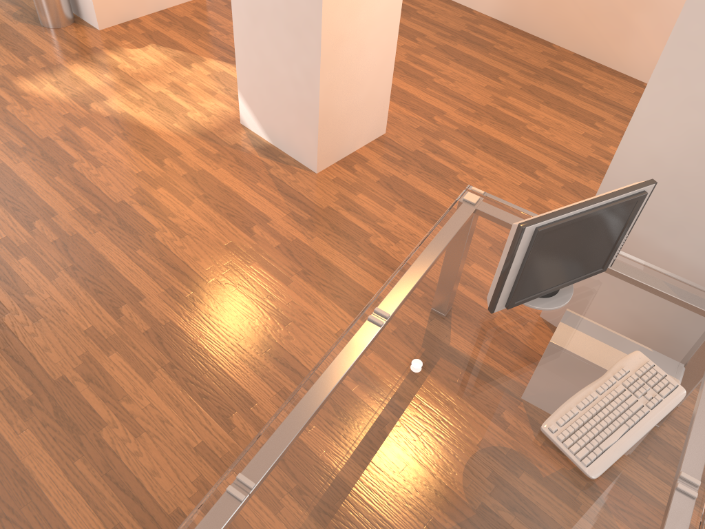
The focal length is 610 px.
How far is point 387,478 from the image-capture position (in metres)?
1.59

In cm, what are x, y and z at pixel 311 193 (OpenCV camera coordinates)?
(-24, -41, 351)

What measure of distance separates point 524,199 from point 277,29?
66.6 inches

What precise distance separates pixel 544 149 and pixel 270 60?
184 cm

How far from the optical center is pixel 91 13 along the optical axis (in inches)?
181

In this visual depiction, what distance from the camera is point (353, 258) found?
125 inches

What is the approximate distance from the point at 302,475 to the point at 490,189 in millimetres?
2483

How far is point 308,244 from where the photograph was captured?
3222 mm

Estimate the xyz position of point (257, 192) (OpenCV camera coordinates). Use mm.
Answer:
(-544, -410, 3483)

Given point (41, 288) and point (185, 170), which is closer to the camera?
point (41, 288)

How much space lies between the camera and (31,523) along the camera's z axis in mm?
2165

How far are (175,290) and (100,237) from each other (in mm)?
561

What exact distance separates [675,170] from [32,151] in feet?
11.1

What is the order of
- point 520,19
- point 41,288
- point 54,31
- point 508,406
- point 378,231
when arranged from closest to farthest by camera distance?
point 508,406
point 41,288
point 378,231
point 54,31
point 520,19

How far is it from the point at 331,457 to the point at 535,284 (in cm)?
83

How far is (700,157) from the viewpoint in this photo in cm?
206

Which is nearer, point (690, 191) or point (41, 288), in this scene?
point (690, 191)

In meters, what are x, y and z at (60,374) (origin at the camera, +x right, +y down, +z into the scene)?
(-1.24, 0.47, 2.59)

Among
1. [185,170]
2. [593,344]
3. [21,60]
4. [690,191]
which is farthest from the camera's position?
[21,60]

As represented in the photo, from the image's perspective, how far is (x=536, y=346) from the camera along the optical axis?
6.30 feet

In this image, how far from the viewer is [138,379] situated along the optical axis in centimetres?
259

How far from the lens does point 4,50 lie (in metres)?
4.36

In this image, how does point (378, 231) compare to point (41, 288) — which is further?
point (378, 231)
